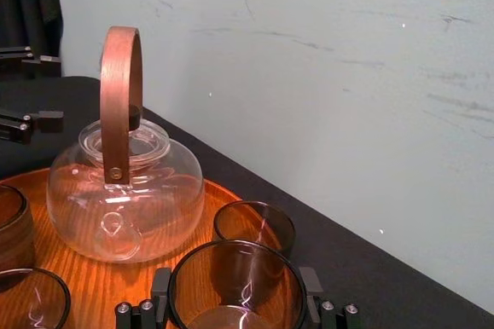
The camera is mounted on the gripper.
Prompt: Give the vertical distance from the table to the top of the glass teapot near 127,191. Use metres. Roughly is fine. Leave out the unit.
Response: 0.18

